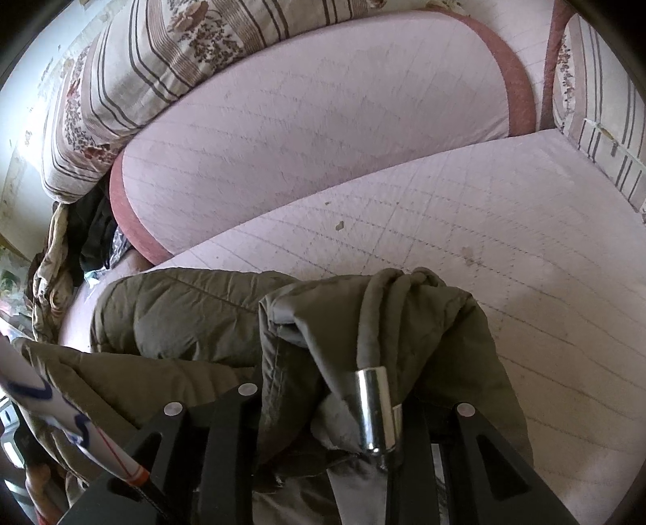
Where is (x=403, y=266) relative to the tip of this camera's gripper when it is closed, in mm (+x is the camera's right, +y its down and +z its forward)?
(77, -45, 99)

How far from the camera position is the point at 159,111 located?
0.894 feet

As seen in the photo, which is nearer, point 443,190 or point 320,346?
point 320,346

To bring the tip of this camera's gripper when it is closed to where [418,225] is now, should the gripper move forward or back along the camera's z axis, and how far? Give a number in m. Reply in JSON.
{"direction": "forward", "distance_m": 0.118}

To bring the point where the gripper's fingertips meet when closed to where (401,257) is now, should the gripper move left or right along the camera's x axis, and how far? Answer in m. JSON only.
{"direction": "right", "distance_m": 0.077}

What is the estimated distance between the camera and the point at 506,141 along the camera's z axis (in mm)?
272

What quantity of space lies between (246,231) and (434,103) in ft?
1.07

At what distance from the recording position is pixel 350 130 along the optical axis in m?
0.28

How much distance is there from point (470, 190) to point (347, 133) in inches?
6.78

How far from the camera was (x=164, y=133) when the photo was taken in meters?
0.28

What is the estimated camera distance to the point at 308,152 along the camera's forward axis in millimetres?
302

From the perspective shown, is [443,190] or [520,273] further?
[443,190]

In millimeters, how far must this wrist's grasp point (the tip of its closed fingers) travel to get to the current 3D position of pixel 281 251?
186

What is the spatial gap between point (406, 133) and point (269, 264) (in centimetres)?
25.6

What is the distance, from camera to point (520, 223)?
0.20 m

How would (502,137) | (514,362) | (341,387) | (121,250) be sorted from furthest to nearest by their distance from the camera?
(121,250) → (502,137) → (514,362) → (341,387)

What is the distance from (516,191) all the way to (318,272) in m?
0.27

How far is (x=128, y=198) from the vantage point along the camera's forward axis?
0.31 m

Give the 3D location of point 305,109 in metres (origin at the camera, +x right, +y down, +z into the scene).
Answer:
(-0.020, -0.211, 0.264)

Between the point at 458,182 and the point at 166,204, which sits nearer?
the point at 458,182

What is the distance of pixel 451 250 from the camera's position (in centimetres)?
21.8

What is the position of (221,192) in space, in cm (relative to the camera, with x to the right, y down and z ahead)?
(-14.6, -12.2, 32.7)

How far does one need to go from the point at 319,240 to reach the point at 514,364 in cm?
23.8

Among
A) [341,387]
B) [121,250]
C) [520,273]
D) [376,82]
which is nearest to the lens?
[341,387]

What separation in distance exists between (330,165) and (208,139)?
17.6cm

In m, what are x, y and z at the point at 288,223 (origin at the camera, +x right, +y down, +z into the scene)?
(-0.044, -0.068, 0.319)

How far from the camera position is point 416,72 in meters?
0.23
